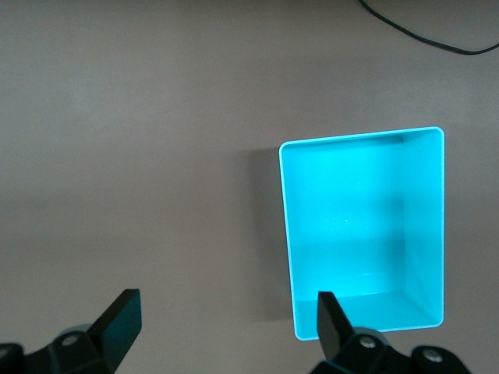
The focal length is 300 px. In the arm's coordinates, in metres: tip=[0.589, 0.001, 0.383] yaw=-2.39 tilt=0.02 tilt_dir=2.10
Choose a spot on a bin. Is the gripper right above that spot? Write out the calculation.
Bin: pixel (362, 233)
Where the gripper would land: (244, 193)
Gap right in the image ≈ 0.213 m
Gap up in the image ≈ -0.078 m
Image right, in the arm's axes = (cos(yaw), sin(yaw)) = (cos(-2.39), sin(-2.39)) = (-0.731, -0.683)
Image up, in the arm's axes = (-sin(yaw), cos(yaw)) = (0.683, -0.731)
Move = gap right · image right + gap up · image up = 0.213 · (-0.731, -0.683) + (-0.078) · (0.683, -0.731) = (-0.209, -0.088) m
New position = tip + move = (0.589, 0.001) + (-0.209, -0.088) = (0.380, -0.087) m
Length of the move = √((-0.209)² + (-0.088)²) = 0.227 m
Lined up (within 0.02 m)? 0.227 ≥ 0.02, so no
